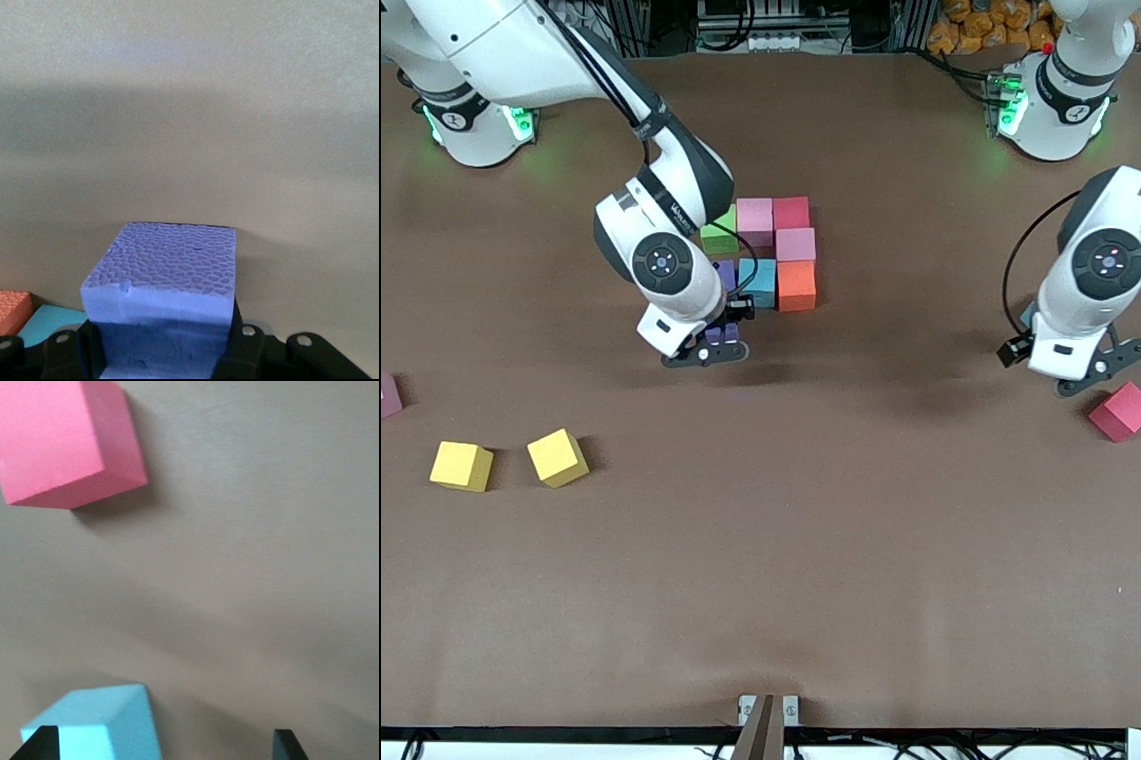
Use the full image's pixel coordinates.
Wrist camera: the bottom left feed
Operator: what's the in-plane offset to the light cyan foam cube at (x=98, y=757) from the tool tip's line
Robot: 1.7 inches to the left; 1.1 inches down.
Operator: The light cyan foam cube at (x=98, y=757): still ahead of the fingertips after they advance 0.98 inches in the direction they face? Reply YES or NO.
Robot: YES.
